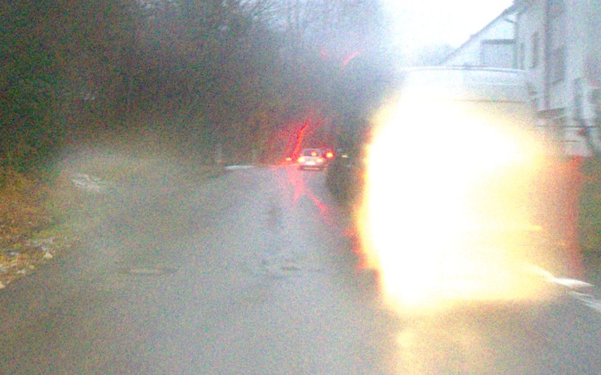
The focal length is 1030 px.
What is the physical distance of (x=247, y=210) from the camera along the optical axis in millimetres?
24213

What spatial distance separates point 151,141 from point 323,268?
93.3ft

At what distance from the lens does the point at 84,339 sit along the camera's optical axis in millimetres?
8154

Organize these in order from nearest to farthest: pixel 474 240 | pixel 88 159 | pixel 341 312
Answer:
pixel 341 312 → pixel 474 240 → pixel 88 159

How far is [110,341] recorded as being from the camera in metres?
8.05

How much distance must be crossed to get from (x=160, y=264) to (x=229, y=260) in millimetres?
1093

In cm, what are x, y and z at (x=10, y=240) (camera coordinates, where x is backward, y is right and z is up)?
(-1622, -462, -80)

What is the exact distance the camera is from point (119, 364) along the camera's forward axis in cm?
730

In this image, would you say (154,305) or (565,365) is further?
(154,305)

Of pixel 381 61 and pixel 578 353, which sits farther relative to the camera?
pixel 381 61

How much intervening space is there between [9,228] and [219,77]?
28.5 meters

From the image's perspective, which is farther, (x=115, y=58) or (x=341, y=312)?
(x=115, y=58)

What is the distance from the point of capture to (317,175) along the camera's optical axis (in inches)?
2737

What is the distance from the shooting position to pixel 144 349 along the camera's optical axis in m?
7.71

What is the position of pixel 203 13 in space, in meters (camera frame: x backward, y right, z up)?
(-44.55, -4.23, 7.27)

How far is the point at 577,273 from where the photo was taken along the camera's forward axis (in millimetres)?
12832

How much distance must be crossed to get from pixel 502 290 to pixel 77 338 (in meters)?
6.51

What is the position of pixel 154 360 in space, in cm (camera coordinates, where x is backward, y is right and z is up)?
(-739, -105, -118)

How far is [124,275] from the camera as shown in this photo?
12.0 metres

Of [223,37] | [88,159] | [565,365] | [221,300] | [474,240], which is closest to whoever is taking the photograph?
[565,365]

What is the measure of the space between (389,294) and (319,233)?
7742 millimetres

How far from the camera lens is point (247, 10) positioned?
49.0 m

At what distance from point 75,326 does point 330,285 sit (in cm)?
344
